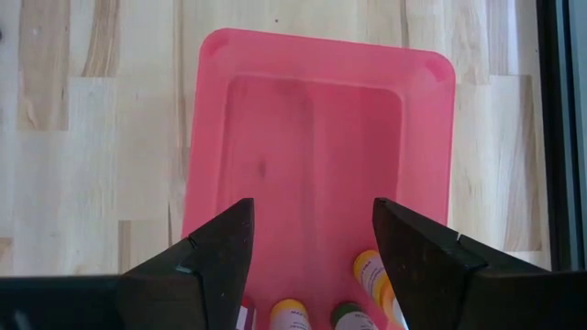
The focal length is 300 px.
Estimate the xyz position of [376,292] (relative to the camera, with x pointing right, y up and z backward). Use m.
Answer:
(0.060, -0.092, -0.215)

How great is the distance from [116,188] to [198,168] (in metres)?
0.075

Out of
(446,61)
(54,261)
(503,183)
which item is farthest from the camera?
(503,183)

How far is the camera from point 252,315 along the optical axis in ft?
0.829

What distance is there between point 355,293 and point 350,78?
198 millimetres

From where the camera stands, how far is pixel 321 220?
274 mm

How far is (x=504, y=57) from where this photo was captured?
11.48 inches

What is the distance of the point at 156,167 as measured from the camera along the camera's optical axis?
0.266 m

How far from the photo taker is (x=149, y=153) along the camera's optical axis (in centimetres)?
26.7

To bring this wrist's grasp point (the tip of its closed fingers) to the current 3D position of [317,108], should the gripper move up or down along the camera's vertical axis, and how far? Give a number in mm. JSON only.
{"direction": "up", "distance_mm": 72}

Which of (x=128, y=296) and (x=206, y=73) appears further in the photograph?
(x=206, y=73)

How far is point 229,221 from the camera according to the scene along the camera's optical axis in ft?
0.277

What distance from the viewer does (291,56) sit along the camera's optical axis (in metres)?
0.262

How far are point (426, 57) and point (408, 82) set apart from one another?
4.4 cm

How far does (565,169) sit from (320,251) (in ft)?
0.789

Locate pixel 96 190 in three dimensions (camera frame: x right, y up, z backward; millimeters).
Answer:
(-174, -22, -262)

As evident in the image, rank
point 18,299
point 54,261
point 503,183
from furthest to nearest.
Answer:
1. point 503,183
2. point 54,261
3. point 18,299

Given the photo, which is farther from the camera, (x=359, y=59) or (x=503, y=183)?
(x=503, y=183)

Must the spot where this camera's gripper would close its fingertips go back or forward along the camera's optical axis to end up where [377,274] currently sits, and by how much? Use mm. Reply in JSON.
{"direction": "forward", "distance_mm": 114}

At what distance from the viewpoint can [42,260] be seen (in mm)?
257

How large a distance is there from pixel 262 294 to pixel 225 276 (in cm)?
21.6

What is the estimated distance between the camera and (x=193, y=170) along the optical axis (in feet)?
0.863

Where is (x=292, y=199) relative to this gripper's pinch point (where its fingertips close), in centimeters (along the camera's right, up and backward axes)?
(-1.1, -1.2, -16.4)

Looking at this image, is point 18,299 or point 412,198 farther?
point 412,198

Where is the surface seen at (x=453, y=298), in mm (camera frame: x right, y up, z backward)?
(37, -31, -68)

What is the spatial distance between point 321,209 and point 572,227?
9.15 inches

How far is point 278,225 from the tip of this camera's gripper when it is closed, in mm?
168
